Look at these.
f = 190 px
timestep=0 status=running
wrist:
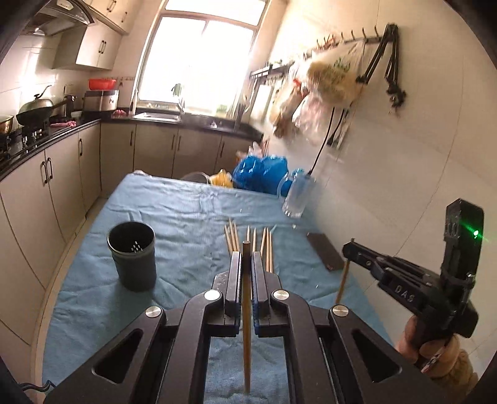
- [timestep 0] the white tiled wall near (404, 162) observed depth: 43.6 centimetres
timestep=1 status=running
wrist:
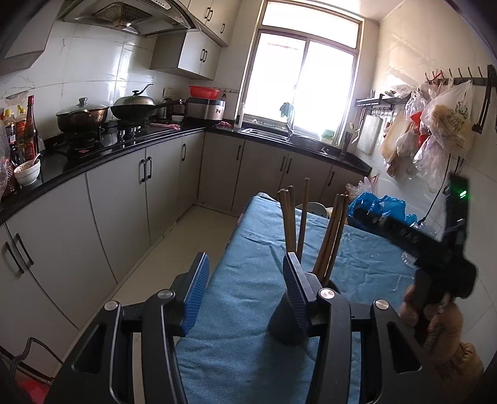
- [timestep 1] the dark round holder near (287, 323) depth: 21.8 centimetres
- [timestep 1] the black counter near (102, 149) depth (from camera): 63.0 centimetres
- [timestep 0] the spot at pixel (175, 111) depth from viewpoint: 172.3 centimetres
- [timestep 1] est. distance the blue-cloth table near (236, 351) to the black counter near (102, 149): 87.1 centimetres
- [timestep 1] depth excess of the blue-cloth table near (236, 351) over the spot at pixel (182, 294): 13.4 centimetres
